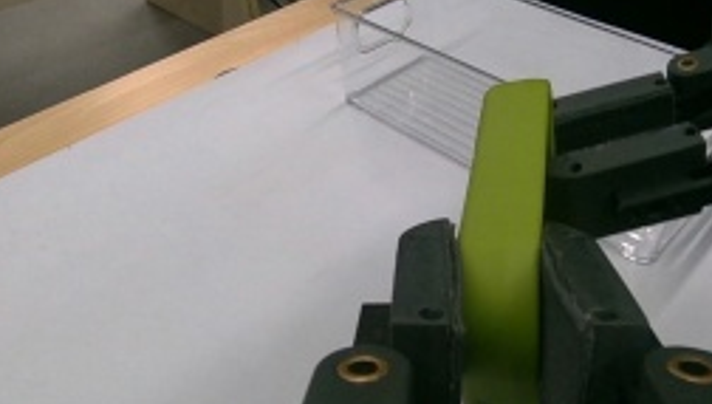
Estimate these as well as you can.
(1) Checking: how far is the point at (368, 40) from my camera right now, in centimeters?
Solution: 41.1
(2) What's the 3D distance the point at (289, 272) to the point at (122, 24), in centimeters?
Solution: 192.7
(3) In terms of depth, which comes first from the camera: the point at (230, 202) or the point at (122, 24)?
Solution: point at (230, 202)
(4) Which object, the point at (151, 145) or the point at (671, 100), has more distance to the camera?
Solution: point at (151, 145)
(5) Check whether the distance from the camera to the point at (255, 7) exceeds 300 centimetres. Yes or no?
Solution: no
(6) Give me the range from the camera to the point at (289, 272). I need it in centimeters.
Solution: 34.0
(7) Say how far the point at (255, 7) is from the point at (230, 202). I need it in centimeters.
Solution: 151.8
